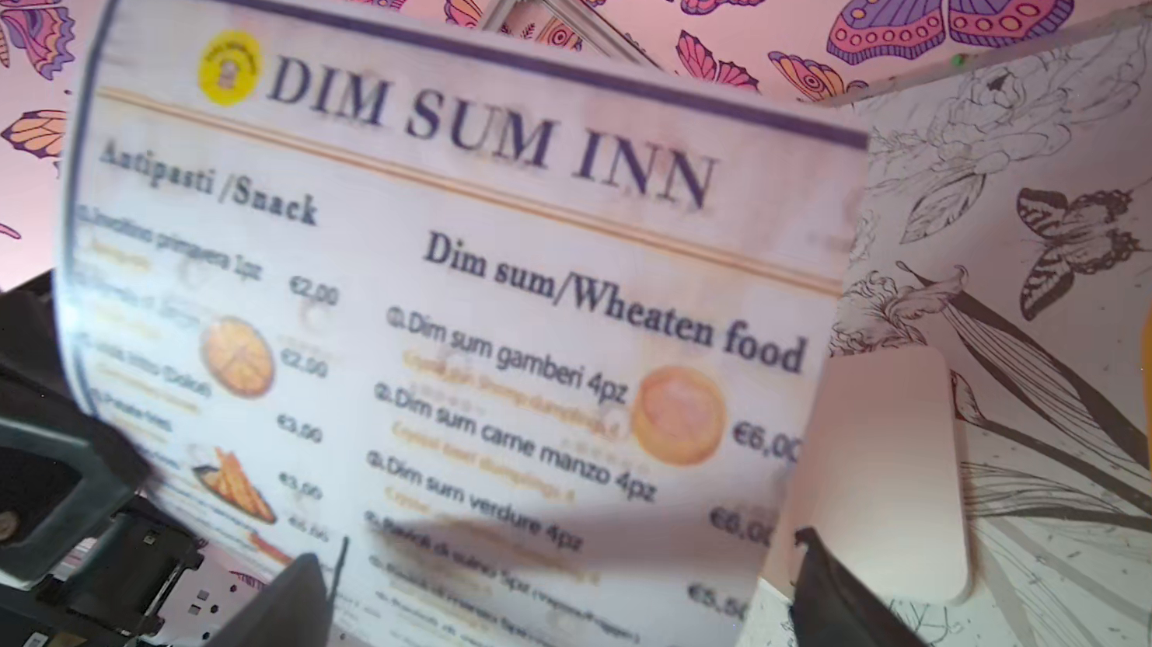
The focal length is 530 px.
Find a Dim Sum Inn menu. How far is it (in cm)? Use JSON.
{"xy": [448, 273], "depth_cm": 8.2}
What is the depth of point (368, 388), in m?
0.09
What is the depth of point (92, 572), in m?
0.41
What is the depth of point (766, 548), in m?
0.08
